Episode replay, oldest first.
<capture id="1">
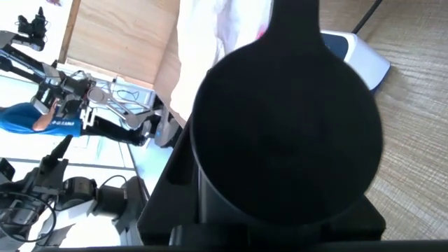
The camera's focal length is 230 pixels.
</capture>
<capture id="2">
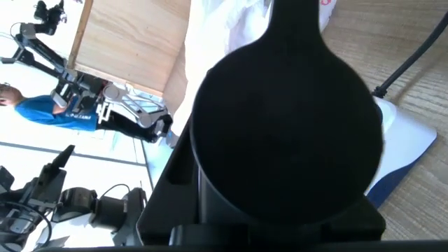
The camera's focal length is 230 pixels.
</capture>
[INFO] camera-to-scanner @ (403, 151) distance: 14.4 cm.
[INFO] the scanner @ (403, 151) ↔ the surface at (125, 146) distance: 270.4 cm.
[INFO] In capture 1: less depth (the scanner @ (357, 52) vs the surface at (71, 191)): The scanner @ (357, 52).
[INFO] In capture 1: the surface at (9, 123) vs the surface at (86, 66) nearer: The surface at (86, 66).
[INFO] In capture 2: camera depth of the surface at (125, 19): 60.4 cm.
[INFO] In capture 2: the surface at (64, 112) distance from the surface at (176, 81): 140.6 cm.
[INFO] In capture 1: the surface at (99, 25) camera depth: 62.6 cm.
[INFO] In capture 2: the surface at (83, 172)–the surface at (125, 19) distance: 196.5 cm.
